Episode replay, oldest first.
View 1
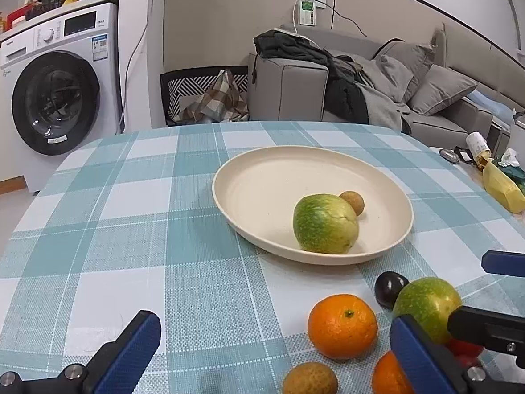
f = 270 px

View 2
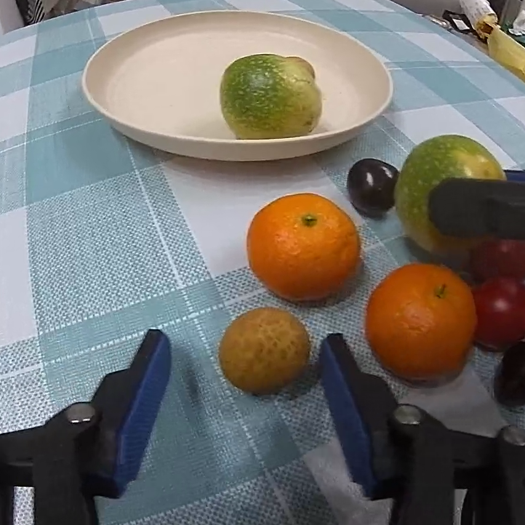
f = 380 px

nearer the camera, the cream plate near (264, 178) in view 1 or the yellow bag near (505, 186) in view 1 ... The cream plate
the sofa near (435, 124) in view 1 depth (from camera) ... 56 in
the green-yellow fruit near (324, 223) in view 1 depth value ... 9 in
